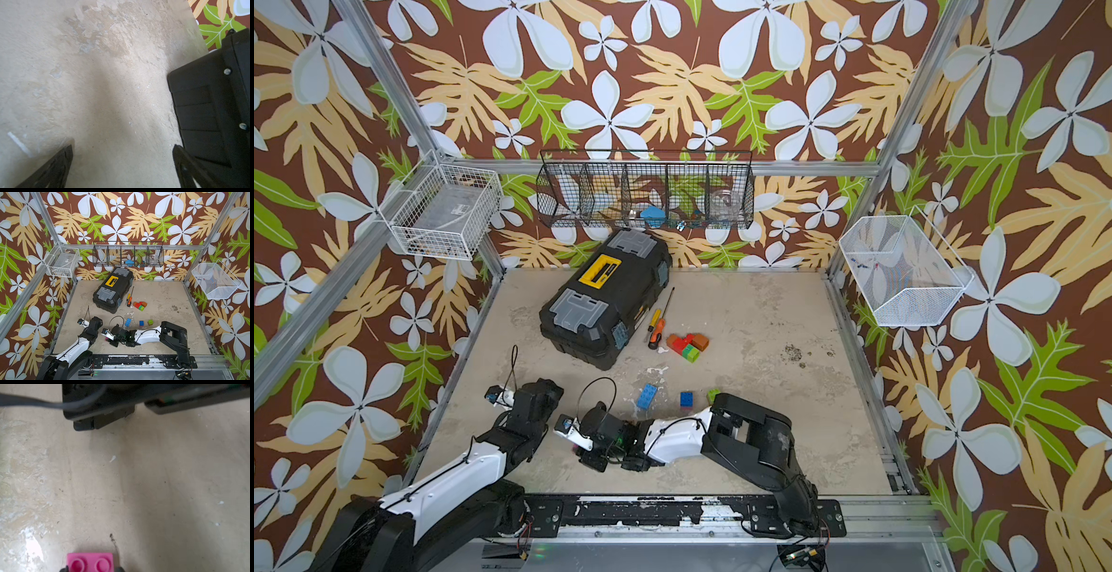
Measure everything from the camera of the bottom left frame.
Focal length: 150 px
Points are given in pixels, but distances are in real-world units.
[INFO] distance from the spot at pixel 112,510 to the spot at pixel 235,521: 4.1 inches
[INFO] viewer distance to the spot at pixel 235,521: 6.1 inches
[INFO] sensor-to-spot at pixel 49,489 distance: 5.2 inches
